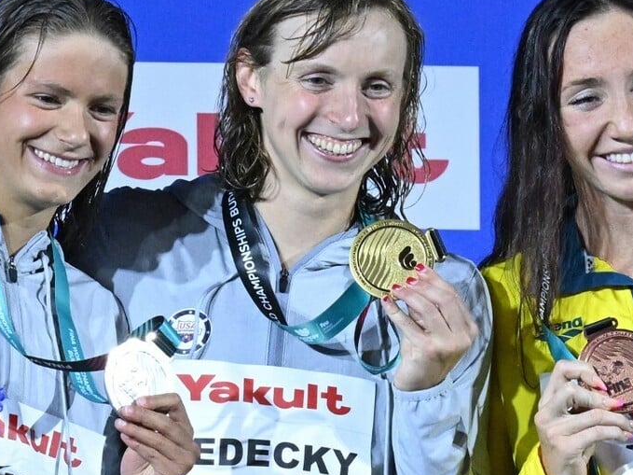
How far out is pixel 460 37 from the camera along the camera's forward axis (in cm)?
617

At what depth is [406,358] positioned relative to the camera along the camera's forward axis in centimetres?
504

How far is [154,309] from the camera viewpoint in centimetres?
543

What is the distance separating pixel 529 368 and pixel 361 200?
1.86 ft

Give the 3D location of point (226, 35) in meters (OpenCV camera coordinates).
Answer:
(-0.22, -0.48, 6.04)

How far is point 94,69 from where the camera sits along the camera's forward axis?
17.5ft

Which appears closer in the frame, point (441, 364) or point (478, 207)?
point (441, 364)

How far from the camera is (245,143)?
556cm

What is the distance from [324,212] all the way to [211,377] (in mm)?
456

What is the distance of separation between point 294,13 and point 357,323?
0.67m

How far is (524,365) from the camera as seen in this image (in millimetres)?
5401

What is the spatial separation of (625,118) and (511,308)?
1.84 feet

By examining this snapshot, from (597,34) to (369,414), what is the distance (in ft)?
3.04

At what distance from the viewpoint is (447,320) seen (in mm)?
4921

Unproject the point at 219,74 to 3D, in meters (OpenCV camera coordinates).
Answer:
(-0.23, -0.39, 5.97)

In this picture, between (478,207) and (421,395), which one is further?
(478,207)

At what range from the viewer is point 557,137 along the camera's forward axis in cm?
534

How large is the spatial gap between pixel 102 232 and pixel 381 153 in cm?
64

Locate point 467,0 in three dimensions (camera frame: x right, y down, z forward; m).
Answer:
(0.37, -0.58, 6.21)

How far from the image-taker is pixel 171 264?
547 cm
